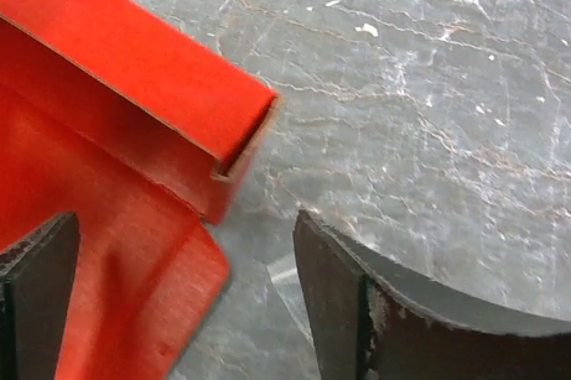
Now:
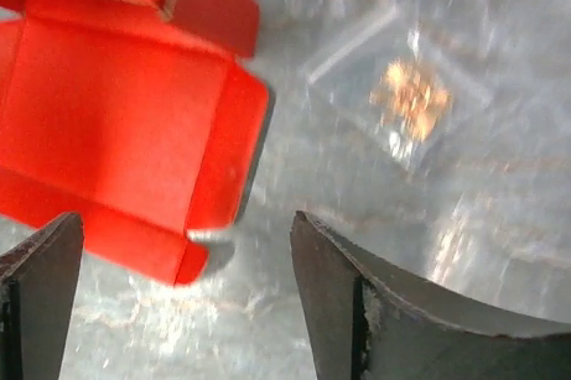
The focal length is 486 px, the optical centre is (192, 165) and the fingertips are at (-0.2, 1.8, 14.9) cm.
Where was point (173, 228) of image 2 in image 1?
out of view
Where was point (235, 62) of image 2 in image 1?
[201, 223]
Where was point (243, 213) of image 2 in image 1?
out of view
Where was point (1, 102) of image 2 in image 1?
out of view
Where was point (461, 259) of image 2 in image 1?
out of view
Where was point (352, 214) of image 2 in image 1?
out of view
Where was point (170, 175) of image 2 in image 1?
[79, 318]
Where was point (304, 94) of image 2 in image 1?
[262, 291]
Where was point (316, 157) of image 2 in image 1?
[258, 364]
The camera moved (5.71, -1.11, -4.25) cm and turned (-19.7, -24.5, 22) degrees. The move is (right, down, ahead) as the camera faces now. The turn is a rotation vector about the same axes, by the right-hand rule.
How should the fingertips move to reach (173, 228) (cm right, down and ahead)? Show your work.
Same point in image 1: out of view, so can't triangulate
Depth ≈ 21.6 cm
Right of the camera = (x − centre x) × depth ÷ focal length = (173 − 192) × 21.6 ÷ 486 = -0.8 cm
Down from the camera = (y − centre y) × depth ÷ focal length = (228 − 165) × 21.6 ÷ 486 = 2.8 cm
From the fingertips = (right, down, depth) − fingertips = (-0.8, 2.8, 21.6) − (-0.2, 1.8, 14.9) = (-0.6, 1.0, 6.7) cm
Between the fingers? no
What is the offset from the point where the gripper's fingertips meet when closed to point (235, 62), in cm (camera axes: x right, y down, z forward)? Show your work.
Same point in image 1: (201, 223)
Lens distortion: small
Without the rotation = (201, 223) rotated by (19.7, 24.5, -22) degrees = (414, -1)
Disparity in x = 414 − 235 = 179 px
Pixels from centre = 414 − 192 = 222 px
Depth = (focal length × move right − pixels from centre × move ahead) ÷ disparity = (486 × 5.71 − 222 × (-4.25)) ÷ 179 = (2775.06 − (-943.5)) ÷ 179 = 3718.56 ÷ 179 = 20.8 cm
Right of the camera = (x − centre x) × depth ÷ focal length = (235 − 192) × 20.8 ÷ 486 = 1.8 cm
Down from the camera = (y − centre y) × depth ÷ focal length = (62 − 165) × 20.8 ÷ 486 = -4.4 cm
From the fingertips = (right, down, depth) − fingertips = (1.8, -4.4, 20.8) − (-0.2, 1.8, 14.9) = (2.0, -6.2, 5.9) cm
Between the fingers? no
